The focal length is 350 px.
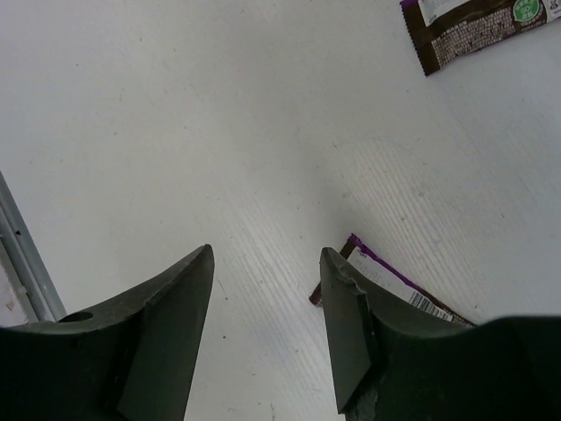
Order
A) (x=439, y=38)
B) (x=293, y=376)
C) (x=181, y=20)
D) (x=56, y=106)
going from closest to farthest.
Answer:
1. (x=439, y=38)
2. (x=293, y=376)
3. (x=181, y=20)
4. (x=56, y=106)

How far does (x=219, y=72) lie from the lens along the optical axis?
12.02 inches

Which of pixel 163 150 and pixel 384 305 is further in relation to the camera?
pixel 163 150

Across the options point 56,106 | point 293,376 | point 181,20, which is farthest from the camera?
point 56,106

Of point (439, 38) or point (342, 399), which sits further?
point (439, 38)

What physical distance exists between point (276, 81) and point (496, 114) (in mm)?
170

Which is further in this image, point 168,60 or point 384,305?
point 168,60

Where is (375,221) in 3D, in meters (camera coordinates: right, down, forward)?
(0.073, 0.009, 0.272)

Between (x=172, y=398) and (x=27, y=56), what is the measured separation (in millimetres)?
402

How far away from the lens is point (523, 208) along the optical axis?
248mm

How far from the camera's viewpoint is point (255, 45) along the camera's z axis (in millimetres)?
298

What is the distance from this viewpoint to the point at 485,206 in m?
0.254

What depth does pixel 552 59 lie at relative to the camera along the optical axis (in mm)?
246

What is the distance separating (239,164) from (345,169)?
8.9cm

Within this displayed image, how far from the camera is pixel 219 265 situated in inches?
11.82

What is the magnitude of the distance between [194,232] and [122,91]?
0.151 m

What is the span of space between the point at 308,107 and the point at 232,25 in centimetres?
10.1

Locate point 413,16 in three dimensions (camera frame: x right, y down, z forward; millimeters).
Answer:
(101, -147, 265)

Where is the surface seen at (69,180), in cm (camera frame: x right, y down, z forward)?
(-20.5, -2.9, 33.9)

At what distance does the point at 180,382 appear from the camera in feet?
0.342

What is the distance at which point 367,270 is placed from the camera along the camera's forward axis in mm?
254

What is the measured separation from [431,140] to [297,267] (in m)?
0.142

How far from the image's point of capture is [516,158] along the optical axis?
0.819 ft
